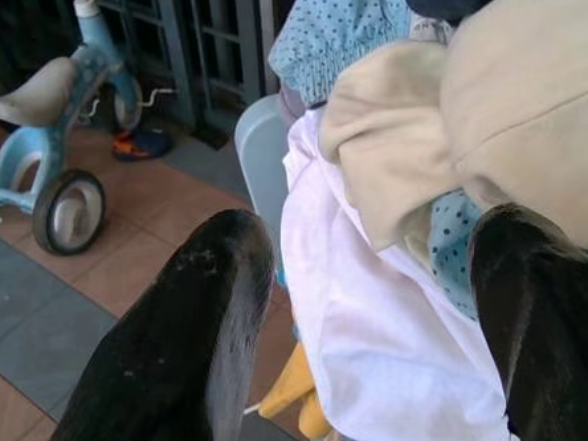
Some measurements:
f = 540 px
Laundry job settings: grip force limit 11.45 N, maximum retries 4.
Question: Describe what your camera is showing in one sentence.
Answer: My two dark gripper fingers are over a pile of white, cream and blue dotted fabric items in a light blue container, with a child's ride-on toy on a tiled floor to the left.

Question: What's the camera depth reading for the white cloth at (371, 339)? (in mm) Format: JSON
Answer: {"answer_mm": 231}

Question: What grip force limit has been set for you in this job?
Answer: 11.45 N

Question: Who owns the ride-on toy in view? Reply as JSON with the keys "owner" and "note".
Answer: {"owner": null, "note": "The photo doesn't show who owns it, so I can't tell."}

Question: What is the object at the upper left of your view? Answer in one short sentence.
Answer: It is a child's light blue ride-on trike or bike with a pale seat.

